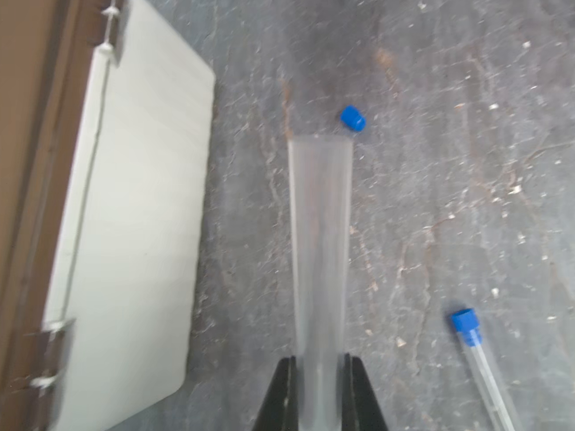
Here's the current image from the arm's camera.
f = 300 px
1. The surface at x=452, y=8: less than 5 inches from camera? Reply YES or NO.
NO
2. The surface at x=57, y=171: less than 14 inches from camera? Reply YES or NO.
YES
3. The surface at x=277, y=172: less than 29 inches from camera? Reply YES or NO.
YES
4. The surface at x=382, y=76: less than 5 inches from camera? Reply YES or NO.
NO
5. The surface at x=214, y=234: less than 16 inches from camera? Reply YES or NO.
YES
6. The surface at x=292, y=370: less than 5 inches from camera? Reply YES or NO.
YES
